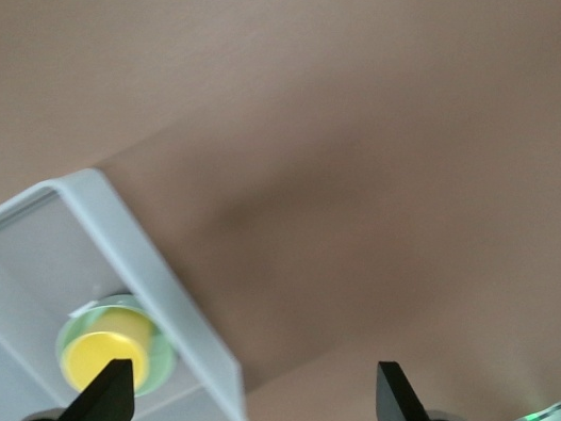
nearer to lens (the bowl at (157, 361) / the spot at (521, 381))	bowl at (157, 361)
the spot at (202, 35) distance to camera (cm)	39.6
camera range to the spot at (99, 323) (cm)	40.7
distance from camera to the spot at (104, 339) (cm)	39.7
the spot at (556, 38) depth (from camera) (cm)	41.9
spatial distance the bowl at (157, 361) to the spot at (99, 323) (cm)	7.9
